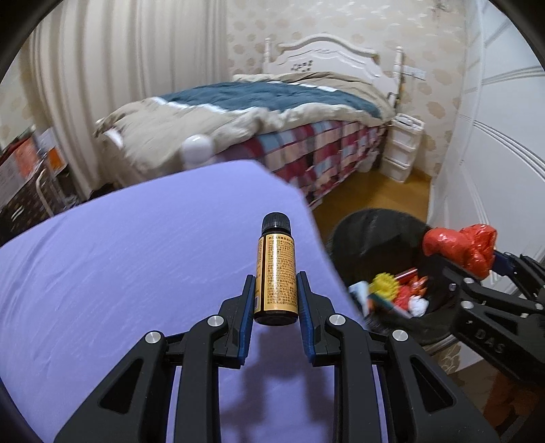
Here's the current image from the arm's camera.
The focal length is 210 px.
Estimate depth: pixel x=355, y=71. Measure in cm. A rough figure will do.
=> 145 cm
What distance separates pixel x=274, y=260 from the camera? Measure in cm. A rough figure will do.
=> 11 cm
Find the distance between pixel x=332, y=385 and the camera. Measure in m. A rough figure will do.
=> 0.11 m
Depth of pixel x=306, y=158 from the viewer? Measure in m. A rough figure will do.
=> 0.67 m
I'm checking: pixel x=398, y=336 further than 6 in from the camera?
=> no
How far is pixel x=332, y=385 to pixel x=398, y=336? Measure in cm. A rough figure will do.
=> 8 cm
